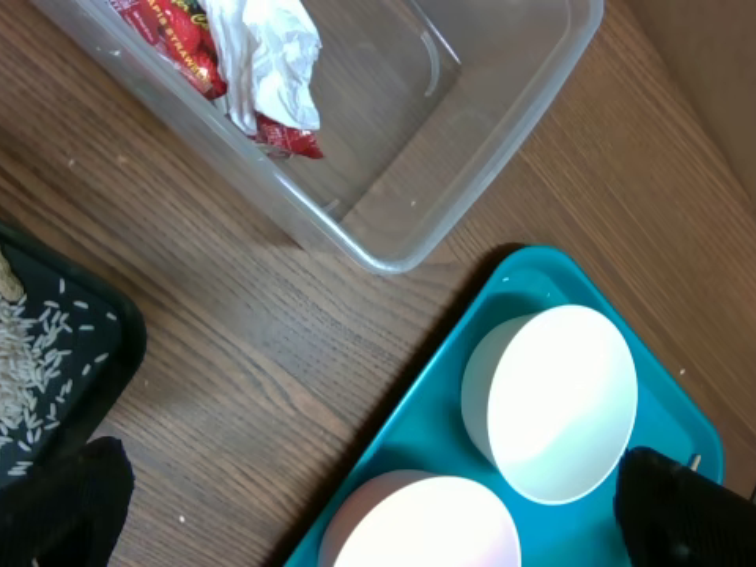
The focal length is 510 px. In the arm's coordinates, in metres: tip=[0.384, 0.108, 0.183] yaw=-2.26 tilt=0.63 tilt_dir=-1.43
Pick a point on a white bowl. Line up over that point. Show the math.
White bowl: at (550, 391)
Spot straight below the gripper: (213, 345)
Gap right in the image ≈ 0.215 m
Gap up in the image ≈ -0.039 m
Image right, in the arm's axes = (cos(yaw), sin(yaw)) = (cos(-2.26), sin(-2.26)) = (-0.636, -0.772)
Image up, in the arm's axes = (-sin(yaw), cos(yaw)) = (0.772, -0.636)
Move = gap right × image right + gap up × image up = 0.215 × (-0.636, -0.772) + (-0.039) × (0.772, -0.636) = (-0.167, -0.141) m
Target = tip + move = (0.384, 0.108) + (-0.167, -0.141) = (0.217, -0.033) m
Length of the move = √((-0.167)² + (-0.141)²) = 0.219 m
Lined up already (within 0.02 m)? 0.219 ≥ 0.02, so no
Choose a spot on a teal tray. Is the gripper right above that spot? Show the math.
Teal tray: at (539, 282)
Spot straight below the gripper: (213, 345)
Gap right in the image ≈ 0.214 m
Gap up in the image ≈ 0.034 m
Image right, in the arm's axes = (cos(yaw), sin(yaw)) = (cos(-2.26), sin(-2.26)) = (-0.636, -0.772)
Image up, in the arm's axes = (-sin(yaw), cos(yaw)) = (0.772, -0.636)
Move = gap right × image right + gap up × image up = 0.214 × (-0.636, -0.772) + 0.034 × (0.772, -0.636) = (-0.110, -0.187) m
Target = tip + move = (0.384, 0.108) + (-0.110, -0.187) = (0.274, -0.079) m
Length of the move = √((-0.110)² + (-0.187)²) = 0.217 m
Lined up (within 0.02 m)? 0.217 ≥ 0.02, so no
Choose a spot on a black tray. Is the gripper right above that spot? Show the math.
Black tray: at (38, 265)
Spot straight below the gripper: (213, 345)
Gap right in the image ≈ -0.077 m
Gap up in the image ≈ 0.040 m
Image right, in the arm's axes = (cos(yaw), sin(yaw)) = (cos(-2.26), sin(-2.26)) = (-0.636, -0.772)
Image up, in the arm's axes = (-sin(yaw), cos(yaw)) = (0.772, -0.636)
Move = gap right × image right + gap up × image up = -0.077 × (-0.636, -0.772) + 0.040 × (0.772, -0.636) = (0.080, 0.034) m
Target = tip + move = (0.384, 0.108) + (0.080, 0.034) = (0.464, 0.142) m
Length of the move = √(0.080² + 0.034²) = 0.087 m
Lined up (within 0.02 m)? 0.087 ≥ 0.02, so no
